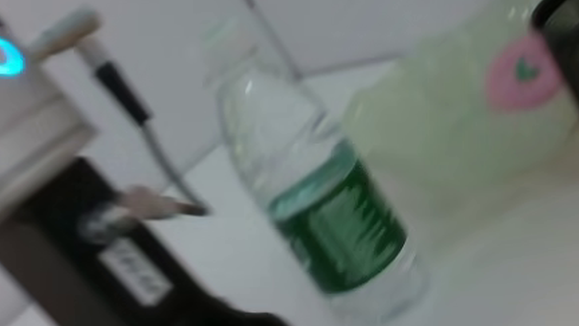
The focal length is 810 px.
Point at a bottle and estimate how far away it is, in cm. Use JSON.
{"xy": [296, 163], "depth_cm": 41.0}
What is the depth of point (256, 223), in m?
0.68
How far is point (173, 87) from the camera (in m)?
0.96
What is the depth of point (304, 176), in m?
0.41
